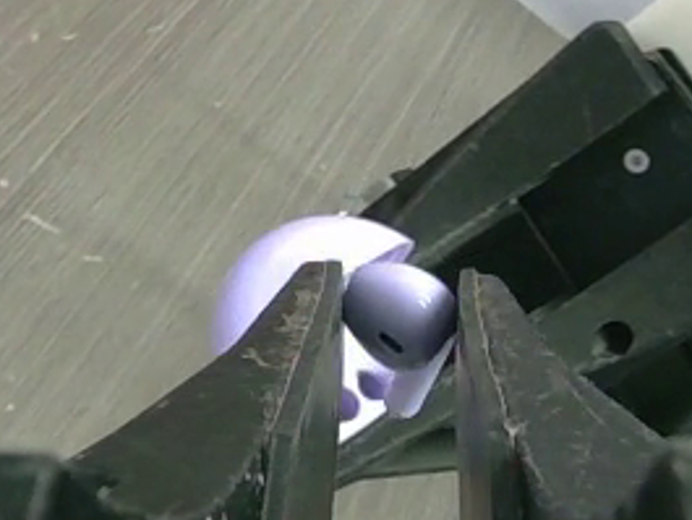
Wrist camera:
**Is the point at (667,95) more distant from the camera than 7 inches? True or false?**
True.

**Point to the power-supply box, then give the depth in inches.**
I don't see any power-supply box in this image.

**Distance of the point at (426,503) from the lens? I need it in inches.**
Depth: 19.1 inches.

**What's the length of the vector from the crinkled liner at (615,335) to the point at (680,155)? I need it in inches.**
I can't tell, because I don't see any crinkled liner.

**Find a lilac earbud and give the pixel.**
(400,317)

